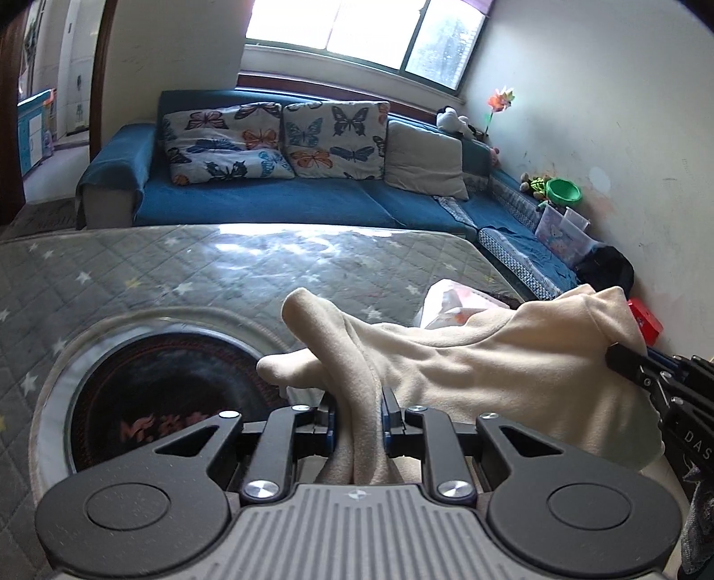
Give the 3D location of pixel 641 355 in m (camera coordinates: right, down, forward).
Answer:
(0.184, 0.027, 0.155)

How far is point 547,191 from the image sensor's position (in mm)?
1814

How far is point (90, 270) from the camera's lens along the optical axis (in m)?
0.339

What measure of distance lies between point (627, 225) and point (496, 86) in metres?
1.671

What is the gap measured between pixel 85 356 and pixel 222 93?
5.481 ft

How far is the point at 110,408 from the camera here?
0.782ft

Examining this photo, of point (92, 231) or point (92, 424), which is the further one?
point (92, 231)

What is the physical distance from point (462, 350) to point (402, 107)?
2.561 m

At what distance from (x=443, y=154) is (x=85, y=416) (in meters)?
2.220

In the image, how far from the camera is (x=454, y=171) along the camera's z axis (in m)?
2.010

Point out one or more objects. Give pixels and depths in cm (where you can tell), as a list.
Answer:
- pink-and-white plastic bag (455, 304): 40.3 cm
- cream-coloured soft fleece garment (491, 370): 18.8 cm
- pale ring (147, 401)
- grey quilted star-patterned table cover (187, 267): 40.2 cm

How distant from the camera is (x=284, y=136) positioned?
154.6cm

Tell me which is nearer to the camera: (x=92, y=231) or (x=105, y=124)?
(x=92, y=231)

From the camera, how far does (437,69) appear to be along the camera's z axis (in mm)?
2382

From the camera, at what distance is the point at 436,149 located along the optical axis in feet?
6.256

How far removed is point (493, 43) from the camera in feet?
6.824

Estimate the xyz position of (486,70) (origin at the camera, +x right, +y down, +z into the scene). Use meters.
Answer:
(1.161, -2.220, 2.254)

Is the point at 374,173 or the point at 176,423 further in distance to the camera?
the point at 374,173
